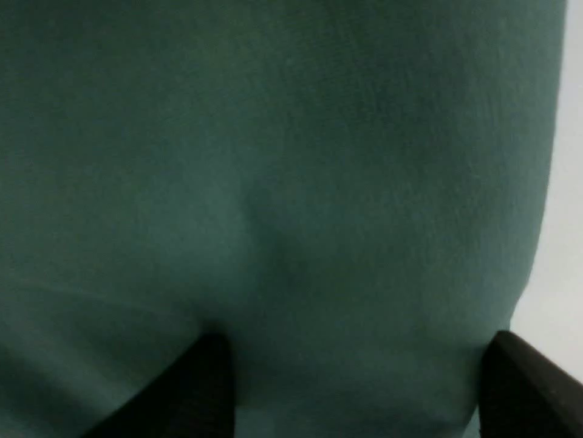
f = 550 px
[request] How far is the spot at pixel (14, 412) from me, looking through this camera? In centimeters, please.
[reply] 14.1
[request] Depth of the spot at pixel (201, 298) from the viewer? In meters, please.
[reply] 0.116
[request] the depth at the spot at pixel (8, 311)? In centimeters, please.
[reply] 12.5
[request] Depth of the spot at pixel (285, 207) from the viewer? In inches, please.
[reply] 4.0
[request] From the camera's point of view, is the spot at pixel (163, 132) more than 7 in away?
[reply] No.
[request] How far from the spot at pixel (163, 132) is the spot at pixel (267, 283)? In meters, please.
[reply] 0.035
